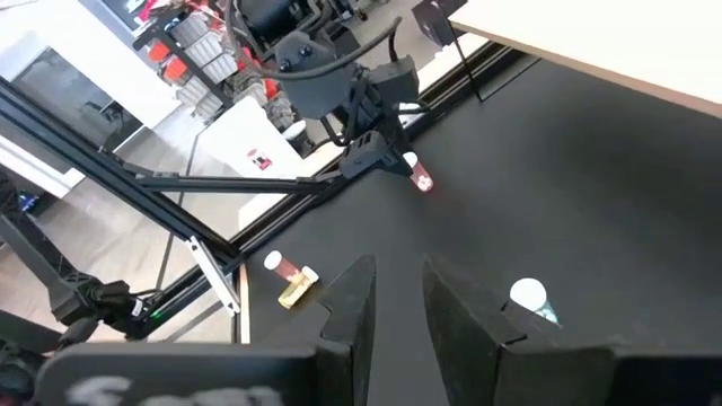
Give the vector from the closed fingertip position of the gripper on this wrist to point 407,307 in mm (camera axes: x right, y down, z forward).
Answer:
(42, 101, 314)

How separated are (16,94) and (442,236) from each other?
0.57m

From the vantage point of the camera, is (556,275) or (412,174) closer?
(556,275)

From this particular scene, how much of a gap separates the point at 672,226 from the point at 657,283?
60 mm

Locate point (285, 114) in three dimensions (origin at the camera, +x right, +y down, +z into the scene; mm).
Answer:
(-604, -713, 2860)

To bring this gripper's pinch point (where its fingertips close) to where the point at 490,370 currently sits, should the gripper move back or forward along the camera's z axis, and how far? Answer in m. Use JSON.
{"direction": "back", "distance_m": 0.048}

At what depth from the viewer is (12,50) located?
4.12 meters

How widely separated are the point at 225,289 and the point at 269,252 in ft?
0.32

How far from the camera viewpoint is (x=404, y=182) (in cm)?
56.7

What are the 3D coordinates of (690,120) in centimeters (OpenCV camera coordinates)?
(34.2, -8.9, 37.5)

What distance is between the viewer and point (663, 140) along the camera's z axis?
0.38m

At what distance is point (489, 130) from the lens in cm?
53.4

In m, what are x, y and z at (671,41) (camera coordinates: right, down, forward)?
(0.227, -0.120, 0.264)

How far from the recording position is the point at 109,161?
1.708 ft

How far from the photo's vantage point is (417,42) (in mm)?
2946

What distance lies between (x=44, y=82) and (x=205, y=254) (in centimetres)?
538.8

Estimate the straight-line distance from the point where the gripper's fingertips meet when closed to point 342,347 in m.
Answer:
0.06

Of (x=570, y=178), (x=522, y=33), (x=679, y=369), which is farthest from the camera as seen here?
(x=570, y=178)

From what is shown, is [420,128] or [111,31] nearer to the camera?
[420,128]

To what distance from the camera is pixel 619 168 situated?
385 millimetres

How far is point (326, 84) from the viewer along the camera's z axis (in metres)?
0.34

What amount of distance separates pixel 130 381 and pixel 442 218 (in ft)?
1.51

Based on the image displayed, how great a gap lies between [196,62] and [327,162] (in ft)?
6.78

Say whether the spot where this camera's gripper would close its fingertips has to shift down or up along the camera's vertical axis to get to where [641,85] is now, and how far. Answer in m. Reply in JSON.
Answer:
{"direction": "up", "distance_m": 0.105}

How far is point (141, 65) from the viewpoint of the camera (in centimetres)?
452.1

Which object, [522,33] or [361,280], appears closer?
[361,280]

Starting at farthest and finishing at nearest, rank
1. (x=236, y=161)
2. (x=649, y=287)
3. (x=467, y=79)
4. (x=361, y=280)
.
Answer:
(x=236, y=161), (x=467, y=79), (x=649, y=287), (x=361, y=280)
